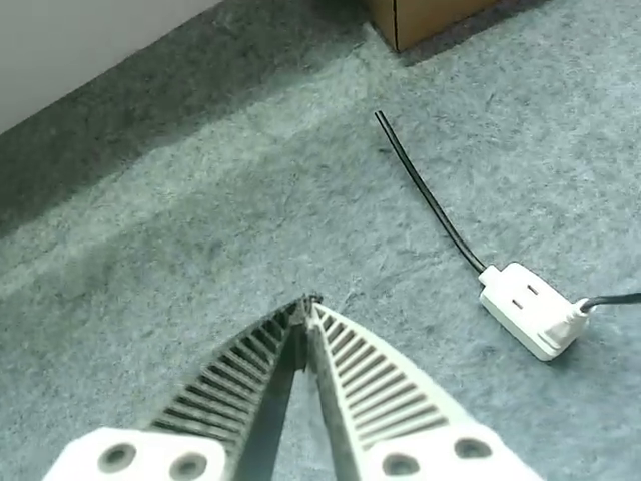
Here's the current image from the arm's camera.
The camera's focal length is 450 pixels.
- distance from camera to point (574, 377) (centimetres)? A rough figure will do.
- About 24 centimetres from the camera.
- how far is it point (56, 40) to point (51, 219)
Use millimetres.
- Around 141 millimetres.
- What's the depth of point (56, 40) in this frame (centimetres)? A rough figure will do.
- Roughly 35 centimetres from the viewpoint.
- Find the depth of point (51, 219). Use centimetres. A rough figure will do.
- Depth: 35 centimetres.
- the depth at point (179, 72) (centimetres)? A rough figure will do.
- It's roughly 38 centimetres from the lens.
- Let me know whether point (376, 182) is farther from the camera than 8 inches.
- Yep
